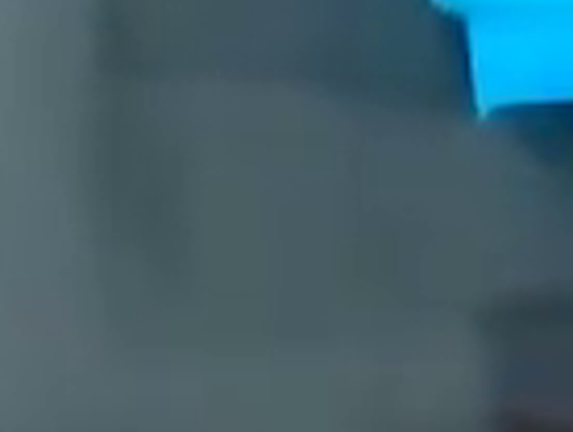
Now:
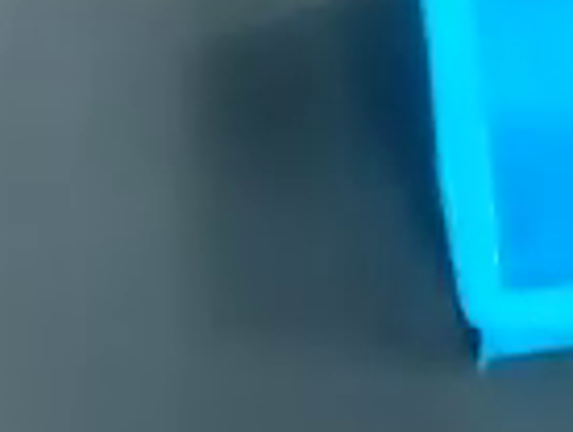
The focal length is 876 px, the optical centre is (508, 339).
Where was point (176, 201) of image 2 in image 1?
out of view
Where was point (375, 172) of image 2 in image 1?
out of view
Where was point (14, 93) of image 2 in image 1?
out of view
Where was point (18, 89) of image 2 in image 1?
out of view
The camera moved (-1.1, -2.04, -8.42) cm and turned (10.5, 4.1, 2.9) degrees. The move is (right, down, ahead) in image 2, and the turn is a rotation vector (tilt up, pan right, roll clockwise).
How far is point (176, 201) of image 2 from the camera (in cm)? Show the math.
Match in image 1: out of view, so can't triangulate
Depth by eye ≈ 27.8 cm
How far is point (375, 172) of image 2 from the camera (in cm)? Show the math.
Match in image 1: out of view, so can't triangulate
Depth by eye ≈ 28.5 cm
